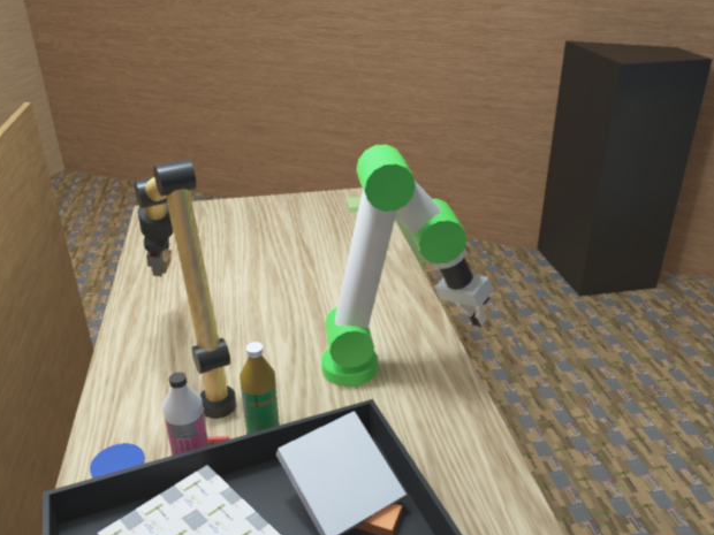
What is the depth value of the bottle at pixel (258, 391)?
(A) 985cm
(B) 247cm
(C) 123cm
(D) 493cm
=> C
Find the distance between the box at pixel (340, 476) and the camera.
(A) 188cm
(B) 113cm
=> B
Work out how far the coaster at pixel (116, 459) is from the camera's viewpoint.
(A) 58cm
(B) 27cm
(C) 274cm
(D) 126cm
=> D
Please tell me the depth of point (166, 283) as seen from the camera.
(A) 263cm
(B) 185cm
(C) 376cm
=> B
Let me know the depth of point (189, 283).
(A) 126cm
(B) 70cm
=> A
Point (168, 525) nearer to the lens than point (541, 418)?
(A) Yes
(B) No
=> A
